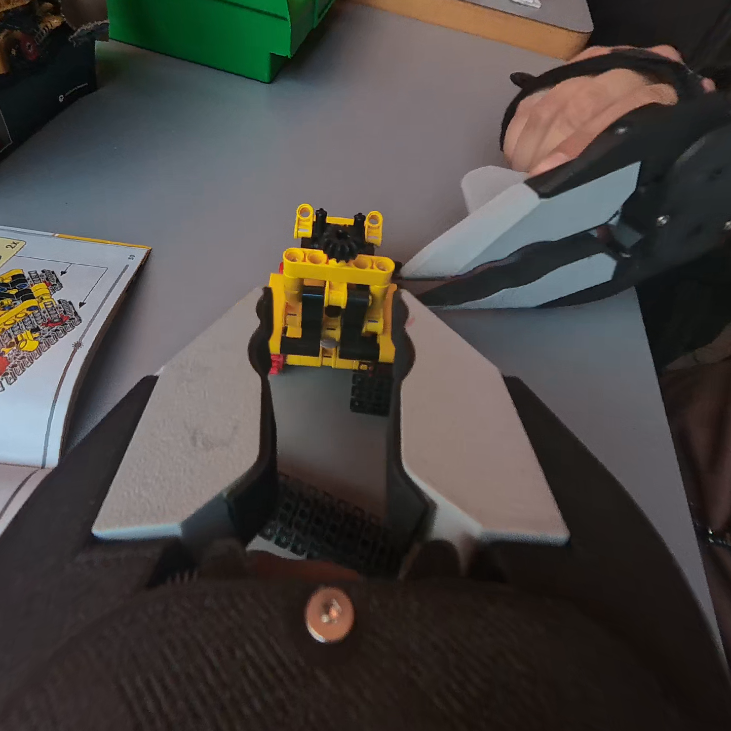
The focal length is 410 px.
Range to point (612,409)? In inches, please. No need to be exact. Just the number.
9
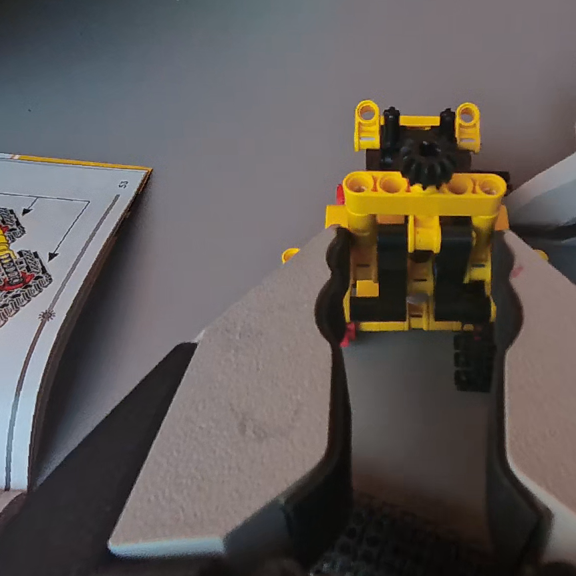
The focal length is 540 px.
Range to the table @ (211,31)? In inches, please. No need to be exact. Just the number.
11
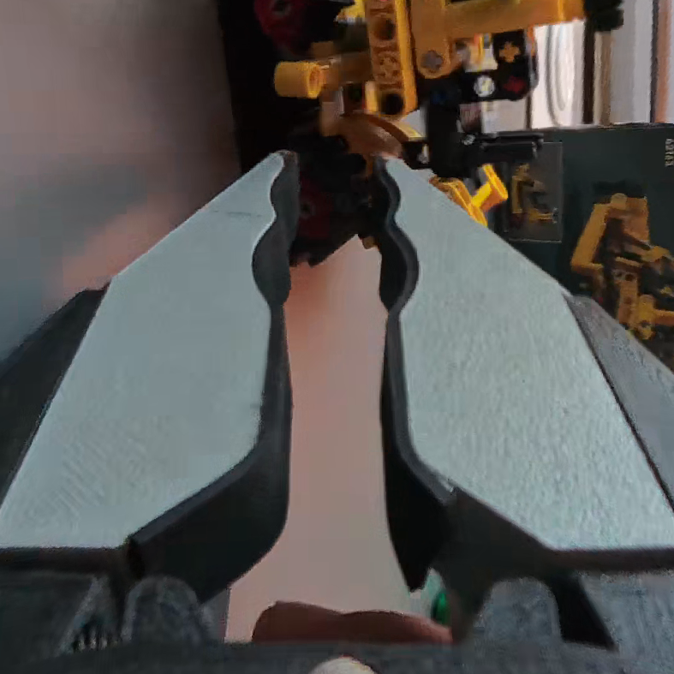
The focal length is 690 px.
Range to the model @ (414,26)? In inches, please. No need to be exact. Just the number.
6
